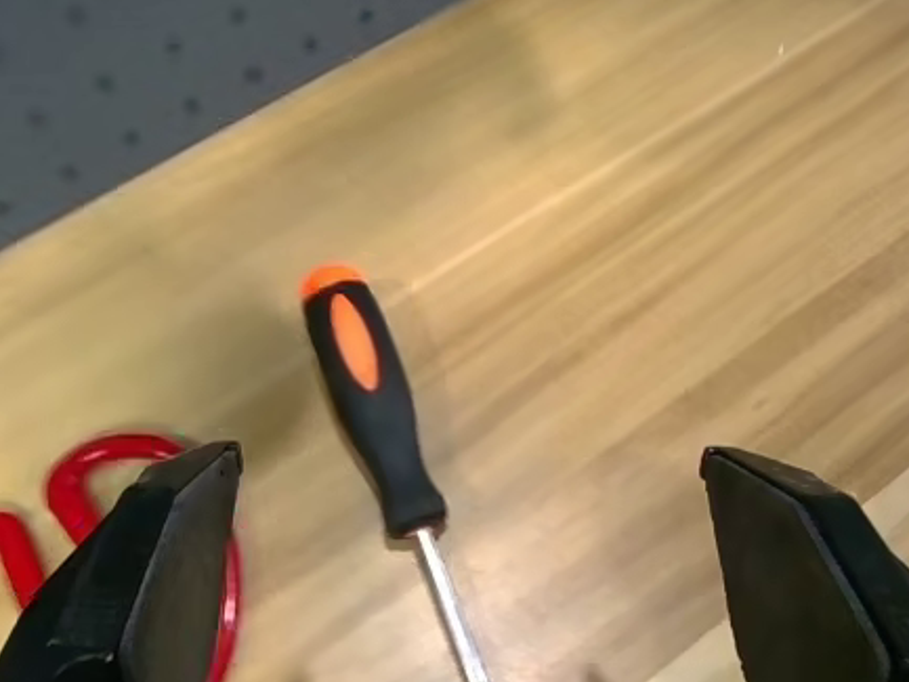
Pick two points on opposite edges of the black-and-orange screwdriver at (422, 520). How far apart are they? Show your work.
Actual size ≈ 1.7 cm
Endpoints: (388, 532), (446, 513)
Apparent size = √((446 - 388)² + (532 - 513)²) = 61 px
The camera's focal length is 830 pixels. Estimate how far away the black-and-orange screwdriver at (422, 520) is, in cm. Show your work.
Distance = focal length · actual size / apparent size = 830 · 1.7 / 61 = 23.1 cm
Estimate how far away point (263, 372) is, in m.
0.255
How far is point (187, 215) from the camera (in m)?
0.281
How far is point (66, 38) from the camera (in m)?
0.232
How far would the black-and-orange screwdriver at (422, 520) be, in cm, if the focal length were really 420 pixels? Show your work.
Distance = focal length · actual size / apparent size = 420 · 1.7 / 61 = 11.7 cm
